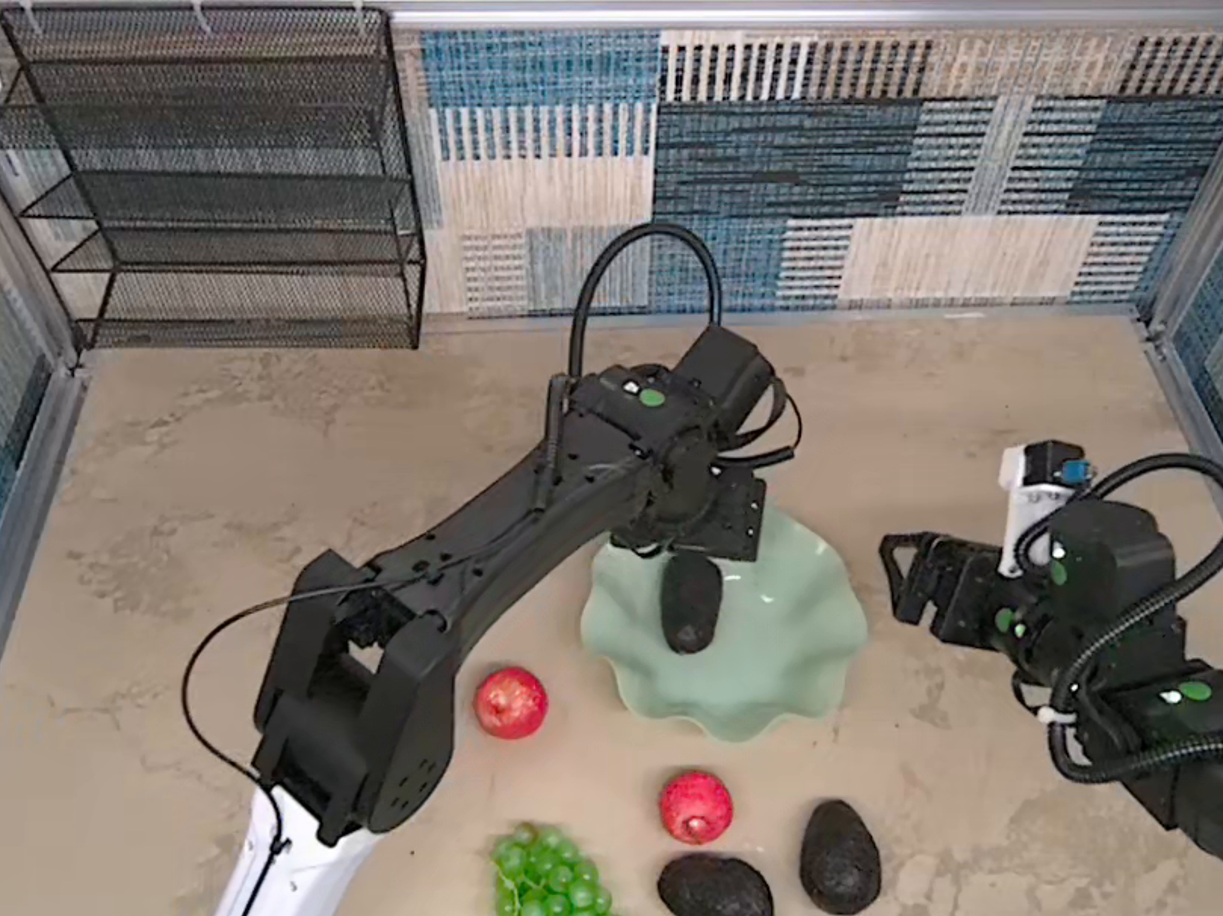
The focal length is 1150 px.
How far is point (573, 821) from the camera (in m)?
0.889
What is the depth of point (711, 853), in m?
0.856
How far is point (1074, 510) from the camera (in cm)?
68.0
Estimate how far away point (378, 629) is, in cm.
60.0
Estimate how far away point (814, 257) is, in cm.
122.7
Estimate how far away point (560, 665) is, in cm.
98.4
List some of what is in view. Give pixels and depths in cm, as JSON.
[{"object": "red fake apple", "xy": [697, 807], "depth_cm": 84.7}, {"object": "green fake grape bunch", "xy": [551, 900], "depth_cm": 81.2}]
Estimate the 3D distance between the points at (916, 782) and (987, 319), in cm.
56.4
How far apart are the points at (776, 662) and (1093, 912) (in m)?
0.294
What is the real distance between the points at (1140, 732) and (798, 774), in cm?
34.6
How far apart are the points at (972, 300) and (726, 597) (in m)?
0.506
